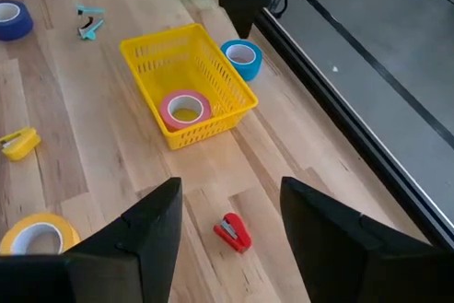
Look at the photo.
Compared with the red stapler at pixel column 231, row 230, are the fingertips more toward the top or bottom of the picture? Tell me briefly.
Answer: The fingertips are nearer the top of the picture than the red stapler at pixel column 231, row 230.
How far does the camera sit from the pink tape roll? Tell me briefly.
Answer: Depth: 37.2 centimeters.
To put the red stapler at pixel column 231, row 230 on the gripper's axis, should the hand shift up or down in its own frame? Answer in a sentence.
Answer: For pointing at the red stapler at pixel column 231, row 230, the required vertical shift in the gripper's frame is down.
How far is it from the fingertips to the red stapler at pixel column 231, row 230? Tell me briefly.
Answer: Approximately 20.3 centimeters.
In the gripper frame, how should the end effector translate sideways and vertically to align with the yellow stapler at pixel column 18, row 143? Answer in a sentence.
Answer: Move the gripper 21.2 centimeters to the left and 6.1 centimeters down.
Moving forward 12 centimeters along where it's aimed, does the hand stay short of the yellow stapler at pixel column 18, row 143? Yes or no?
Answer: Yes.
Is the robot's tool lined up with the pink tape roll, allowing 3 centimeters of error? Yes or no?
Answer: No.
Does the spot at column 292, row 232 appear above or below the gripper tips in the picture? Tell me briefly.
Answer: The spot at column 292, row 232 appears below the gripper tips in the picture.
